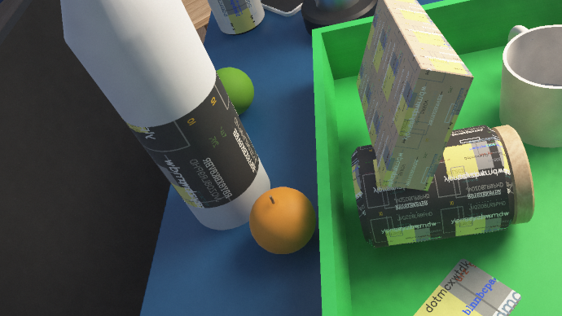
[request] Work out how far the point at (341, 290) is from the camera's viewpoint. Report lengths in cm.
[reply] around 36.4 centimeters
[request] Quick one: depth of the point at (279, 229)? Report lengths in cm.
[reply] around 41.8 centimeters
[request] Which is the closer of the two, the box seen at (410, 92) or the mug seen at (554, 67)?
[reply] the box
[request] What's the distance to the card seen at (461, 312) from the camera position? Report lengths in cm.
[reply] around 37.2 centimeters
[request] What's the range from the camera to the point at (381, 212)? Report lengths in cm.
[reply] around 37.0 centimeters
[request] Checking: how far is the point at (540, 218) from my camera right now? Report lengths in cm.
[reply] around 40.2 centimeters
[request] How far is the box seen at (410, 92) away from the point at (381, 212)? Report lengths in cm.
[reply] around 10.1 centimeters
